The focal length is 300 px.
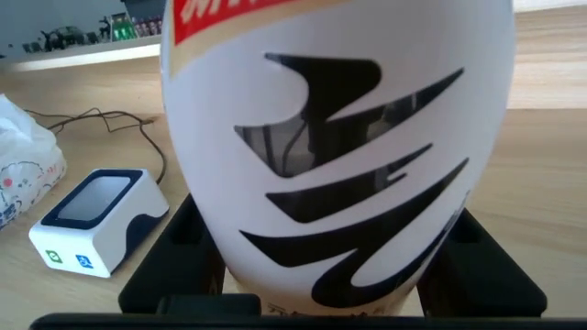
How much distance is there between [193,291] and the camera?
0.07m

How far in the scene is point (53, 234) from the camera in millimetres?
302

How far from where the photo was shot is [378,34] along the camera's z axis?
0.153 ft

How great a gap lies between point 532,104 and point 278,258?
515 millimetres

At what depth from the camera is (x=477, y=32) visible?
5.0 cm

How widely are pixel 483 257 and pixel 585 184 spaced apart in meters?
0.34

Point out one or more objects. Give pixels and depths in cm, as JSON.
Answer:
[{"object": "bottle", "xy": [339, 137], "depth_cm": 5.3}]

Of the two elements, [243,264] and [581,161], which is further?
[581,161]

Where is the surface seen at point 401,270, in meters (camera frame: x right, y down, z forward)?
(0.026, 0.026, 0.072)

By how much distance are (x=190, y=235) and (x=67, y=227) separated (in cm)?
29.7

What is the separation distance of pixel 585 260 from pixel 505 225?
5.7 cm

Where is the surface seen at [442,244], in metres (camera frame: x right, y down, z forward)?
(0.040, 0.021, 0.080)

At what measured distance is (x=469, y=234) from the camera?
0.08 meters

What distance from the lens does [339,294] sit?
7.3 centimetres

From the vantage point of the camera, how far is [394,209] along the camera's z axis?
61 millimetres

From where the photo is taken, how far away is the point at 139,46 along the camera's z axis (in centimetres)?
52.8

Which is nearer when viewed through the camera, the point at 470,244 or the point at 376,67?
the point at 376,67

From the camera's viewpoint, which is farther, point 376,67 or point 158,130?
point 158,130
